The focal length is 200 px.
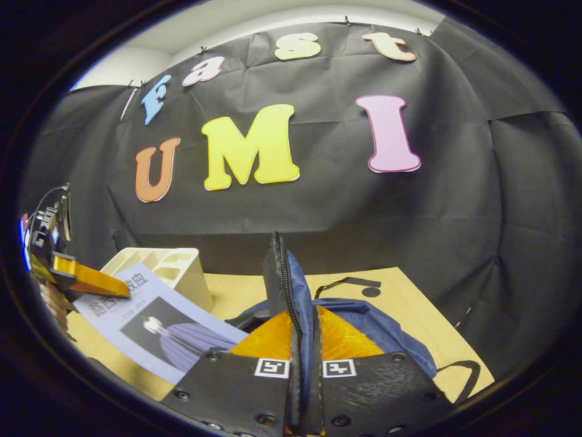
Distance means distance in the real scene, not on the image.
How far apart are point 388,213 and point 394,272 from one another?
0.238 metres

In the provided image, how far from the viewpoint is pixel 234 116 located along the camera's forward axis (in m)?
0.623

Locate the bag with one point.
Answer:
[380,334]

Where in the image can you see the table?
(416, 303)

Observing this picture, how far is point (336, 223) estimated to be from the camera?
605 millimetres

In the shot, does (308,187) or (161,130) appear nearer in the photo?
(308,187)

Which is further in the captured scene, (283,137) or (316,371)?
(283,137)

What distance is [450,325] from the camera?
0.275 metres

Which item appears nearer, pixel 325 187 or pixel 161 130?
pixel 325 187

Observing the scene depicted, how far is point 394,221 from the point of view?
1.868 feet

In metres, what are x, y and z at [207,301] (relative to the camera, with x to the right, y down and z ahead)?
(-0.231, 0.248, 0.460)

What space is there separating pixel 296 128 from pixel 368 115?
23.0 cm

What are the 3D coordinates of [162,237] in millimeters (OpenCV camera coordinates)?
(-572, 76, 743)

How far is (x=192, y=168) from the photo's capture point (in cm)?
67.9

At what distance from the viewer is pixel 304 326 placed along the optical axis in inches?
3.98

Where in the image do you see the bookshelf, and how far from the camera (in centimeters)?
(174, 270), 42.2 centimeters

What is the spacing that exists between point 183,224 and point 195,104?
0.588 metres

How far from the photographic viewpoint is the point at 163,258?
1.482ft

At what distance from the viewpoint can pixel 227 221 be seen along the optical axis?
0.678 metres

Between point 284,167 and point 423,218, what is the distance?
18.98 inches
